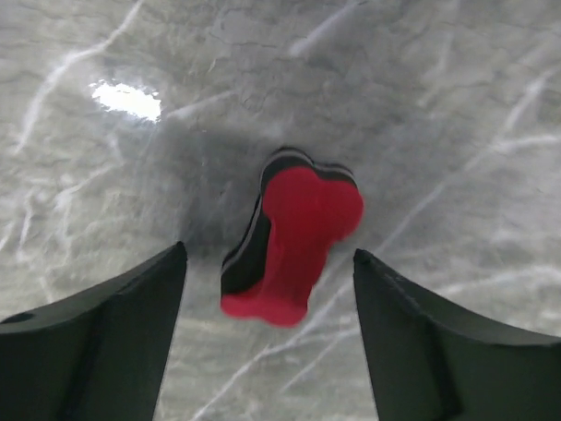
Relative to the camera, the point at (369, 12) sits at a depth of 11.1 centimetres.
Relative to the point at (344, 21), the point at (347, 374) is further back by 9.5 centimetres.
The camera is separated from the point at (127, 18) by 10.9 centimetres.
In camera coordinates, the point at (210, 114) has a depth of 12.6 centimetres.
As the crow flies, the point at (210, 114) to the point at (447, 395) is 10.6 centimetres.
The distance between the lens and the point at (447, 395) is 6.2 centimetres.
